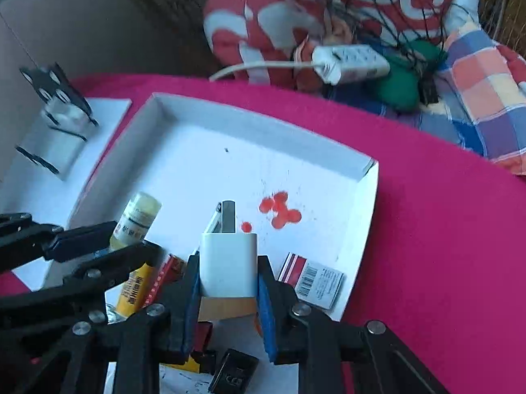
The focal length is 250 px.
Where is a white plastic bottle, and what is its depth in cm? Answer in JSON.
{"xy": [141, 211], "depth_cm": 14.3}
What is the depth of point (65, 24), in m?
0.312
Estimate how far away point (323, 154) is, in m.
0.230
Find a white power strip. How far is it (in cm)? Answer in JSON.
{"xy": [351, 63], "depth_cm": 26.5}
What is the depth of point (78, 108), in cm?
28.0
